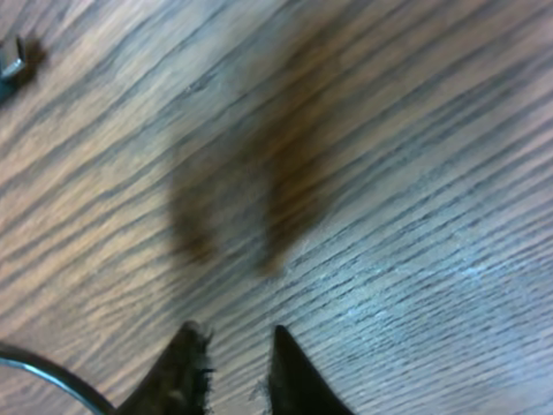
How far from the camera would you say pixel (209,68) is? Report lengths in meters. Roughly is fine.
0.09
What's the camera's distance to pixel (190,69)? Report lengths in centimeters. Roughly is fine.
9
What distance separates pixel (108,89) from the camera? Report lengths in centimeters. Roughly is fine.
9
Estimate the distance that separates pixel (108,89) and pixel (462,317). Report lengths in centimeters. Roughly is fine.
12
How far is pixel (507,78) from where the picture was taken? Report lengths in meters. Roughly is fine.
0.08
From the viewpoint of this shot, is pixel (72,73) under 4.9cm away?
no
